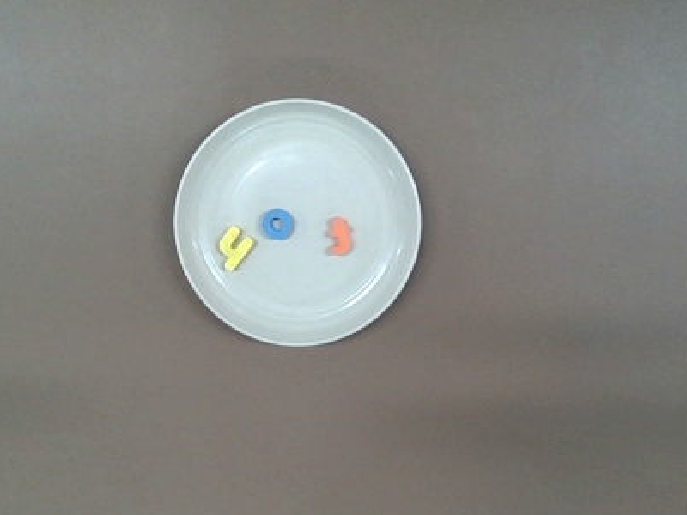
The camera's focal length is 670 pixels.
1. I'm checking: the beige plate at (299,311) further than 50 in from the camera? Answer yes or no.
no
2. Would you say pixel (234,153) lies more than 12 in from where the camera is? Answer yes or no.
yes
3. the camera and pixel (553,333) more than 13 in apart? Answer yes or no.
yes
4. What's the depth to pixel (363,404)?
22.9 in
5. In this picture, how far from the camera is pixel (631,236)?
22.6 in
